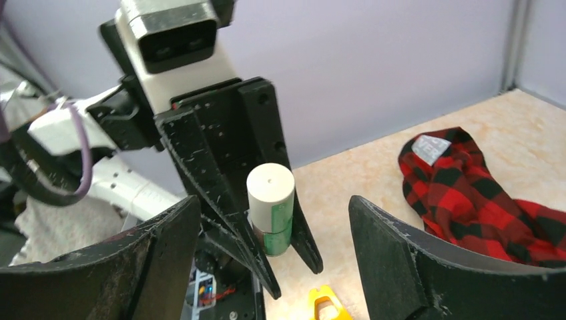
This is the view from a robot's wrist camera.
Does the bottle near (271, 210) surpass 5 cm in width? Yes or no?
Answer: no
